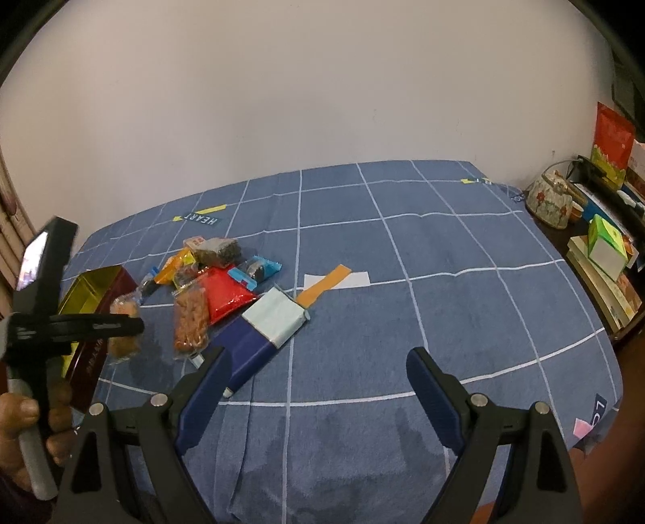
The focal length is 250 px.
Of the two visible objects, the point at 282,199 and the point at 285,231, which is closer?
the point at 285,231

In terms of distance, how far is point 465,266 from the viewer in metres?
0.264

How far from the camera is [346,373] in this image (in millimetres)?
204

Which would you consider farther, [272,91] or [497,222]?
[272,91]

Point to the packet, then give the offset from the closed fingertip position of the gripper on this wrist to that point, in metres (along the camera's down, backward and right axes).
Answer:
(123, 346), offset (0.032, -0.058, -0.197)

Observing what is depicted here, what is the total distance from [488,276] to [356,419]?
0.221 metres

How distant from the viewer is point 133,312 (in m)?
0.223

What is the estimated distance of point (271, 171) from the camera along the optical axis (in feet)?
1.734

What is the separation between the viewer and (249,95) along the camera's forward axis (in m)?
0.400

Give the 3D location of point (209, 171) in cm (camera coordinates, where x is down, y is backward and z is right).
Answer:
(-26.0, -51.7, -26.1)

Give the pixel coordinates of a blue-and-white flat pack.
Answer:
[265,331]

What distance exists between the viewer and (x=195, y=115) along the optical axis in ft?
1.364

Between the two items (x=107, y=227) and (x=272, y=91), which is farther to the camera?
(x=107, y=227)

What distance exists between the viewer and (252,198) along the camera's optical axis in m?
0.468

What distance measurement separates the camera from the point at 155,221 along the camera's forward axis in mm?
496

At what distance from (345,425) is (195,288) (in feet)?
0.756

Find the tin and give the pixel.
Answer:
(96, 290)

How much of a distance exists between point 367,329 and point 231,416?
0.151 meters

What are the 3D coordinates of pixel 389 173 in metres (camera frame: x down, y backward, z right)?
(-0.217, -0.463, 0.148)

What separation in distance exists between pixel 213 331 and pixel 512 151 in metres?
0.772
